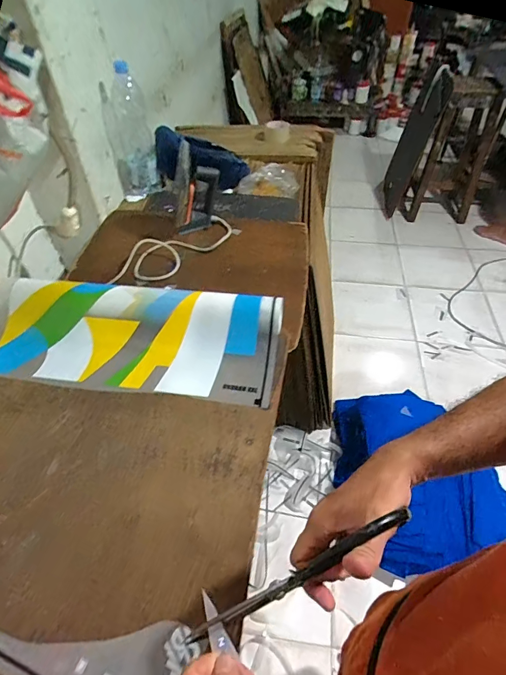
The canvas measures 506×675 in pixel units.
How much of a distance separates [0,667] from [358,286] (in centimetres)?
202.8

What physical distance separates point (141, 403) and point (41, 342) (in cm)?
28.9

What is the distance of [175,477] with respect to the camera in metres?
0.597

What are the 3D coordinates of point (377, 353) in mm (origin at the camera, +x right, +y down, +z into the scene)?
(593, 76, 1867)

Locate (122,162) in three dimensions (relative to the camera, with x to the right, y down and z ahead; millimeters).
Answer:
(-381, -512, 1145)

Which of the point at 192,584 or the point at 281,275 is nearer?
the point at 192,584

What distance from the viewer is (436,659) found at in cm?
26.7

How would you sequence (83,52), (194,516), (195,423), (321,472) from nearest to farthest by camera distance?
1. (194,516)
2. (195,423)
3. (83,52)
4. (321,472)

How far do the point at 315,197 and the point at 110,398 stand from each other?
1.229 meters

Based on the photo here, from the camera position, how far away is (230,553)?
1.712 ft

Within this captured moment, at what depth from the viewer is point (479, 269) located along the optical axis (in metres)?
2.228

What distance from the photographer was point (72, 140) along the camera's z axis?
929 mm

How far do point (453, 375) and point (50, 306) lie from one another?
165.3 centimetres

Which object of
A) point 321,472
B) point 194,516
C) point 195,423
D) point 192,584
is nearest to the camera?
point 192,584

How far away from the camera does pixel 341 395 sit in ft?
5.715

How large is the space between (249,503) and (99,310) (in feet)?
1.613

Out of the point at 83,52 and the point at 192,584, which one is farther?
the point at 83,52

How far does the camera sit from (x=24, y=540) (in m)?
0.546

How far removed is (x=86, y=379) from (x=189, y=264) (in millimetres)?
384

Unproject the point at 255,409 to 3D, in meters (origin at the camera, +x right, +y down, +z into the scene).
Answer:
(0.004, 0.125, 0.682)

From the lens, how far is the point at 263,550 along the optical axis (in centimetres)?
126.8

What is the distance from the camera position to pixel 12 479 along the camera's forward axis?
1.999 ft

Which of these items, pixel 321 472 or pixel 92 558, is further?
pixel 321 472
